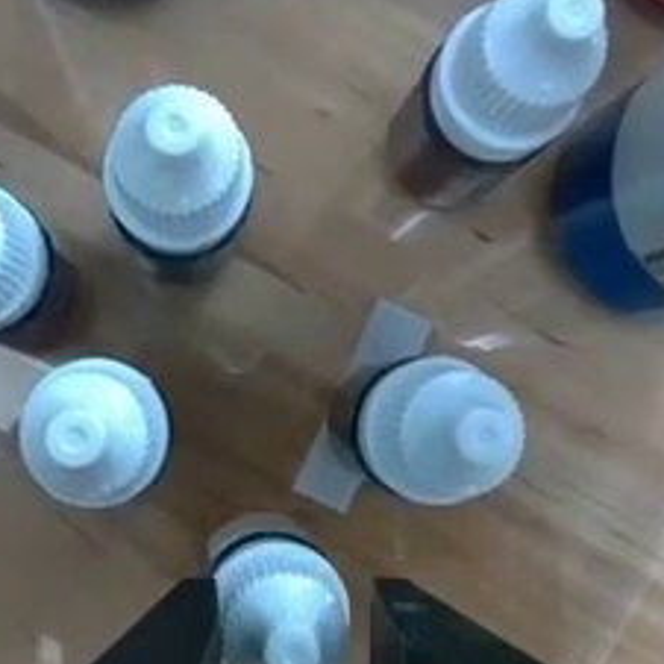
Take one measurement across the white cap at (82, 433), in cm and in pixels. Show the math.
Physical size ≈ 1.7 cm
Edges: (19, 433), (168, 433)
Apparent size = 168 - 19 = 149 px
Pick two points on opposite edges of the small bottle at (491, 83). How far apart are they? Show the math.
Physical size ≈ 1.8 cm
Edges: (441, 46), (558, 134)
Apparent size = √((558 - 441)² + (134 - 46)²) = 146 px
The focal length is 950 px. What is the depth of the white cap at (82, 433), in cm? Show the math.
Depth = focal length · physical size / apparent size = 950 · 1.7 / 149 = 10.8 cm
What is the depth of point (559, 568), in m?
0.152
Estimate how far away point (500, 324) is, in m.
0.151
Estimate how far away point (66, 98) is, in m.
0.148
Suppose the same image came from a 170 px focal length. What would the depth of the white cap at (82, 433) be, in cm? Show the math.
Depth = focal length · physical size / apparent size = 170 · 1.7 / 149 = 1.9 cm
